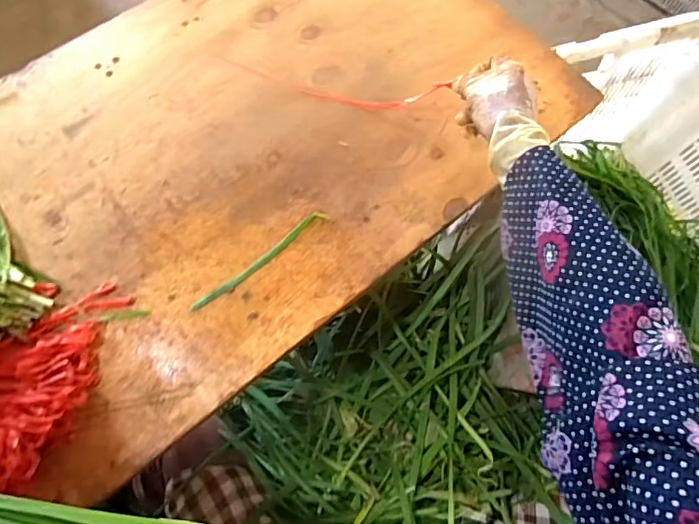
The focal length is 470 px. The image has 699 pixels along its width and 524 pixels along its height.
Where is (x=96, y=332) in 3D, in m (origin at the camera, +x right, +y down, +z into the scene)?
(-0.240, 0.066, 0.446)

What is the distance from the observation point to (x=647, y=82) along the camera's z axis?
0.823 metres

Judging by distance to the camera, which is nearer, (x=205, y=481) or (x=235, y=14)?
(x=205, y=481)

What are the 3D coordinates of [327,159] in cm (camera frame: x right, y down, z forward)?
(-2.4, -11.3, 52.2)

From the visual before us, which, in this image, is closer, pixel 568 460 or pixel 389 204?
pixel 568 460

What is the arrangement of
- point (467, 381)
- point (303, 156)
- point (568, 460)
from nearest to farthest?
1. point (568, 460)
2. point (303, 156)
3. point (467, 381)

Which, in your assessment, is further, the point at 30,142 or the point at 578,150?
the point at 578,150

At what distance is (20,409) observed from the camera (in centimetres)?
38.6

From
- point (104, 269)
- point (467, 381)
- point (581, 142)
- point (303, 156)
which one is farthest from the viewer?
point (581, 142)

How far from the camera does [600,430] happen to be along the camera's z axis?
0.906 ft

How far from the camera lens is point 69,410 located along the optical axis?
40.9 cm

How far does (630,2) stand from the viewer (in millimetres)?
1427

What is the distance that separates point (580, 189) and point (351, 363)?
1.109ft

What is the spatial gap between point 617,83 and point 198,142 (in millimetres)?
690

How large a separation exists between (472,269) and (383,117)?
0.220 m

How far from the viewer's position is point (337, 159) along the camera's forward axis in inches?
20.58

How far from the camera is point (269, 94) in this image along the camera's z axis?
552mm

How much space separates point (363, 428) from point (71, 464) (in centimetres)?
28.6

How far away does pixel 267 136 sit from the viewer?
20.94 inches

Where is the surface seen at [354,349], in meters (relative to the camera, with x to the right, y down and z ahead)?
(0.006, 0.110, 0.594)

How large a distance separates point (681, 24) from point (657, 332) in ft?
2.050

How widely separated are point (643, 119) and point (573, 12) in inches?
28.21

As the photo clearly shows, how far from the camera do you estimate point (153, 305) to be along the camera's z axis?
0.459 m
